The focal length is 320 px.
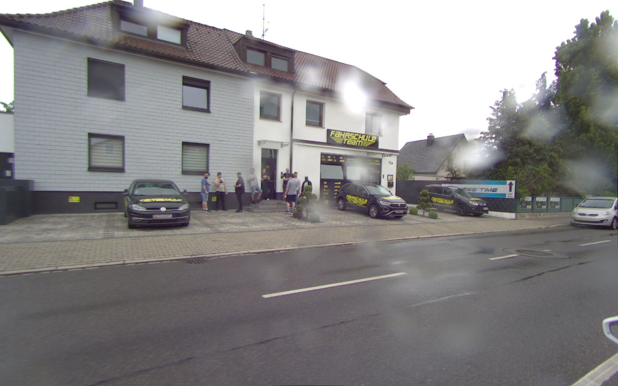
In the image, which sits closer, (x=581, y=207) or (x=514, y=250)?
(x=514, y=250)

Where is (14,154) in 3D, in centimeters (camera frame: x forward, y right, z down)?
(1138, -1067, -139)

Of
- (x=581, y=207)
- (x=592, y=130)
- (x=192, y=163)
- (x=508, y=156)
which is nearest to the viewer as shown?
(x=192, y=163)

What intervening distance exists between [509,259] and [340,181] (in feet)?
41.2

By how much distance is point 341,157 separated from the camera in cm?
1903

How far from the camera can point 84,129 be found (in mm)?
12431

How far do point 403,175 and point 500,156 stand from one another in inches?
376

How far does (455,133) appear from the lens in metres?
39.5

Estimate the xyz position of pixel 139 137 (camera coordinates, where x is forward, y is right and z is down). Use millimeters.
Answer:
(13440, -7283, -2356)

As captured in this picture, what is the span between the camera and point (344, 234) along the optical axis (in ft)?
33.6

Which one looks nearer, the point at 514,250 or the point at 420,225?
the point at 514,250

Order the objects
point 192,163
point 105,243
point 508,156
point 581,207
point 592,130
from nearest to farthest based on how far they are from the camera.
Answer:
point 105,243 < point 192,163 < point 581,207 < point 508,156 < point 592,130

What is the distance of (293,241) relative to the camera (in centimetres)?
890

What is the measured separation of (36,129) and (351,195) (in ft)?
43.3

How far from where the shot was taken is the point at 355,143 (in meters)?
19.5

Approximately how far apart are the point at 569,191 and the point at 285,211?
21962mm

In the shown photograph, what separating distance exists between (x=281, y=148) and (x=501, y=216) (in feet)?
42.8

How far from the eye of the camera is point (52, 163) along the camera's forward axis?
12.0 meters

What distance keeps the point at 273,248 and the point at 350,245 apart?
6.97 ft

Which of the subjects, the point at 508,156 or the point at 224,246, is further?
the point at 508,156

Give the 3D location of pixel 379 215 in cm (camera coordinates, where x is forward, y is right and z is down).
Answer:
(1533, 331, 96)

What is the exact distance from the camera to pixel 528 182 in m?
19.7

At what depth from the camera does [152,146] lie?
13.7 meters
